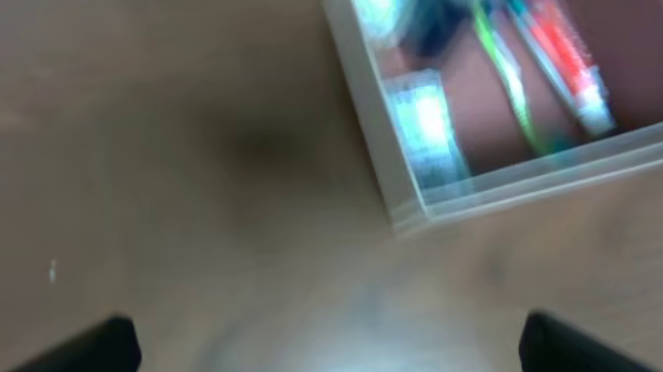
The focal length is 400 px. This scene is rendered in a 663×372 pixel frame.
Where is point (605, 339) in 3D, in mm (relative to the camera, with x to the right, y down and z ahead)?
(191, 107, 283)

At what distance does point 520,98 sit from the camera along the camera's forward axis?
31.3 cm

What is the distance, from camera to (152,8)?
0.324 m

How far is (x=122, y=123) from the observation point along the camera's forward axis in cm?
30.5

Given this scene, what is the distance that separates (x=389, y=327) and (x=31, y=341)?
25.1 cm

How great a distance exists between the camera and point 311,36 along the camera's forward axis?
322 mm

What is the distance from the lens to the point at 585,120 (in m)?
0.310

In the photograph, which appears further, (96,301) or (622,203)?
(622,203)

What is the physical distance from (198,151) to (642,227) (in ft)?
1.092

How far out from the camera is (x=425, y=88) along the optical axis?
0.282 m

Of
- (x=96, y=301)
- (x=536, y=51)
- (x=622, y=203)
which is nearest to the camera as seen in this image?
(x=96, y=301)

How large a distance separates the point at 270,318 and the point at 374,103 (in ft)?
0.531

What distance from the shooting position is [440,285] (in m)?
0.287

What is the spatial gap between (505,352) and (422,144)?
0.510ft

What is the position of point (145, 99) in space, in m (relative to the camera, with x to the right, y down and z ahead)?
(-0.145, -0.067, 0.309)

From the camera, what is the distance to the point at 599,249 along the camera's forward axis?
29.5 centimetres

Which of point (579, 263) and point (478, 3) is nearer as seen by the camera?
point (579, 263)

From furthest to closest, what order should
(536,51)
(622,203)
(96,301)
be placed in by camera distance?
(536,51) > (622,203) > (96,301)

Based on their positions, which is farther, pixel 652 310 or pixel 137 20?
pixel 137 20

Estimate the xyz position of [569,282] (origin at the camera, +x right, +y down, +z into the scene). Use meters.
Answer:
(0.169, 0.069, 0.289)

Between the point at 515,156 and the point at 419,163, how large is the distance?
0.088 meters

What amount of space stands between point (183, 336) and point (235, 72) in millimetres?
200

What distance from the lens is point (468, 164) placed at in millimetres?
302
